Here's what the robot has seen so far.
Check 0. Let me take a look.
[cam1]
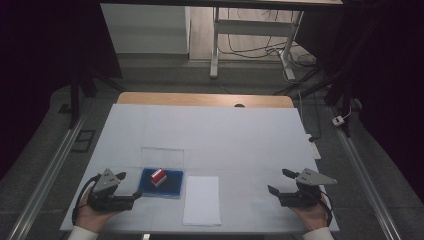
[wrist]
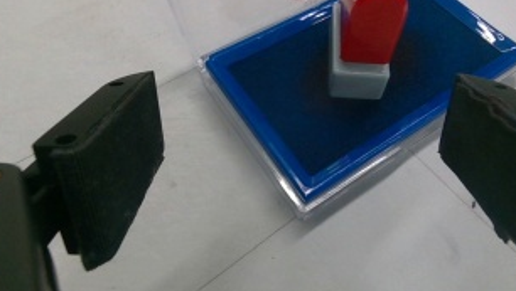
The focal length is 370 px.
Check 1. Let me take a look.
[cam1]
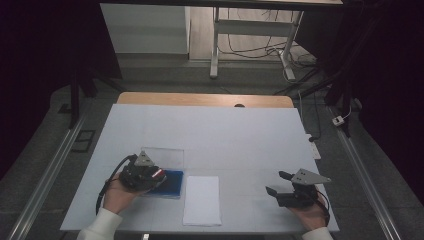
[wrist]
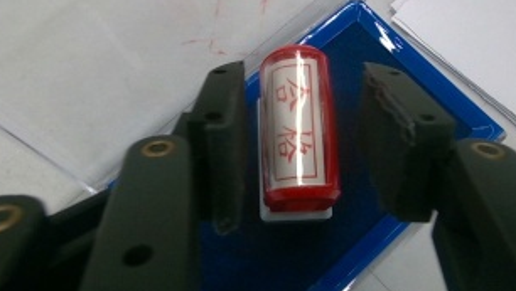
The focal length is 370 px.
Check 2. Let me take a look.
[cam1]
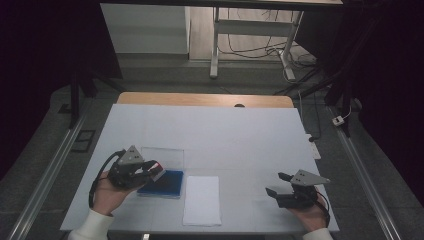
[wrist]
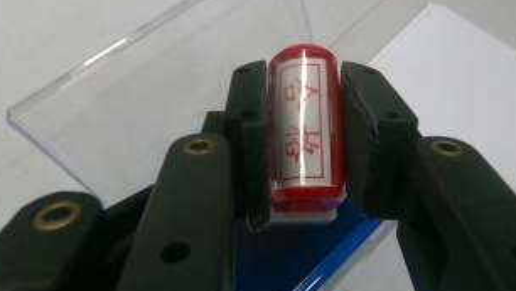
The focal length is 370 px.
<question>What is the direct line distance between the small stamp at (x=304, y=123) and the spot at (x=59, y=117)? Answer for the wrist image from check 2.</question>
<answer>195 mm</answer>
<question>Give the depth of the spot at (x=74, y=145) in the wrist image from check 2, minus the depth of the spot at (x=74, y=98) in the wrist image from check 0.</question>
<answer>45 mm</answer>
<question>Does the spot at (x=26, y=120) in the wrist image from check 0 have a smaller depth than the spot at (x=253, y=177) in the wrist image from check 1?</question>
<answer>no</answer>
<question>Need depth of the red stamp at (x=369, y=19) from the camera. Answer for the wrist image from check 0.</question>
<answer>126 mm</answer>
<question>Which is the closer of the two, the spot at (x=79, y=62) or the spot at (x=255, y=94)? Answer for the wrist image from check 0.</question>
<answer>the spot at (x=255, y=94)</answer>
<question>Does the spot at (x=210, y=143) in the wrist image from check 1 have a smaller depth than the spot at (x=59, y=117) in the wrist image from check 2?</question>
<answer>yes</answer>
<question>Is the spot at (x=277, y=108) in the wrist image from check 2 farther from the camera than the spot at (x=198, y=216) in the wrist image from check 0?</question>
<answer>no</answer>
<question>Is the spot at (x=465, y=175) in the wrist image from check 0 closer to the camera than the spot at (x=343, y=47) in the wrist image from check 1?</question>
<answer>yes</answer>
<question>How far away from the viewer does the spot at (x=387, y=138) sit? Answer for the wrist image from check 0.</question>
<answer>149 mm</answer>
